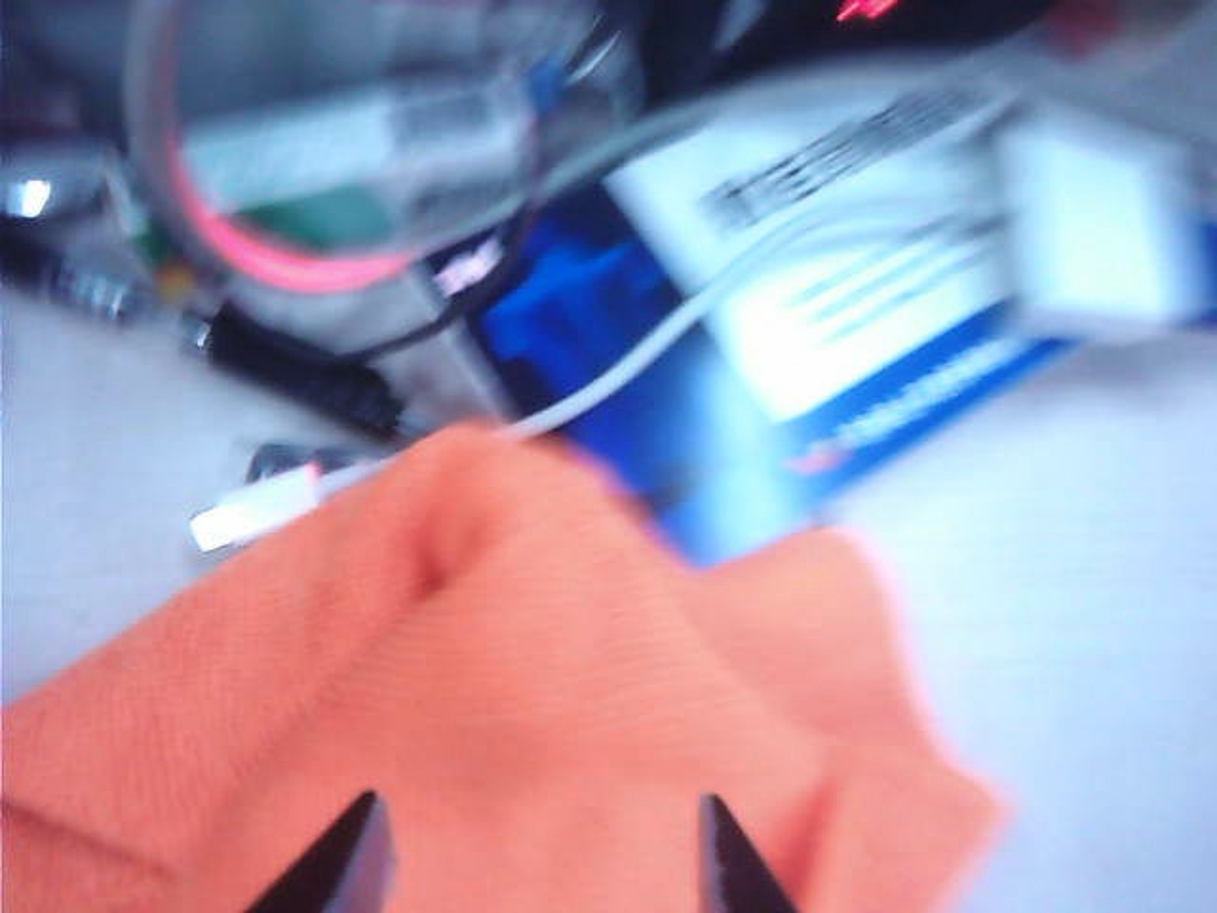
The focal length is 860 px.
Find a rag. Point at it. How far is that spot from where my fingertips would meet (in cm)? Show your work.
Where the fingertips would meet: at (540, 804), depth ≈ 9.5 cm
Rag: at (516, 706), depth ≈ 13.8 cm
Forward = object depth - fingertip depth = 13.8 - 9.5 = 4.3 cm
Right of the fingertips ≈ -0.8 cm
Down from the fingertips ≈ 0.2 cm
Total distance = √(forward² + right² + down²) = √(4.3² + (-0.8)² + 0.2²) = 4.4 cm
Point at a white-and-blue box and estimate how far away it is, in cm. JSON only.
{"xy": [856, 324], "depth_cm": 19.8}
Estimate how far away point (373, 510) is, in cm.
14.6
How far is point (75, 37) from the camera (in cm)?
17.3
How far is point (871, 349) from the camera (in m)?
0.197
